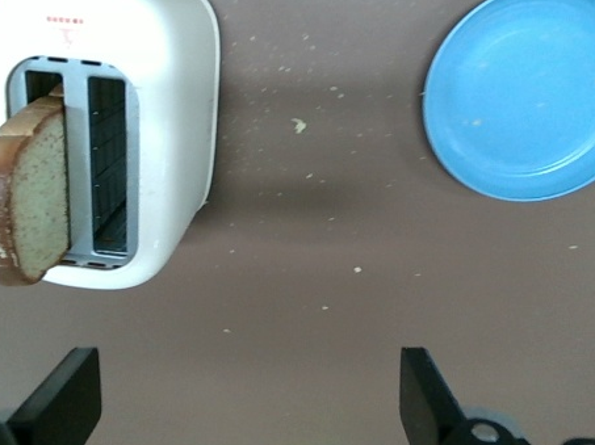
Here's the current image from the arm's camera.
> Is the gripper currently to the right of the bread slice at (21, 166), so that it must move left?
Yep.
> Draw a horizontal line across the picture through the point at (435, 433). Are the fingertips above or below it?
Above.
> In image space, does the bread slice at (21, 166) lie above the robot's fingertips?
Yep.
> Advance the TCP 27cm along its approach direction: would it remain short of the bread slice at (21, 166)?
Nope.
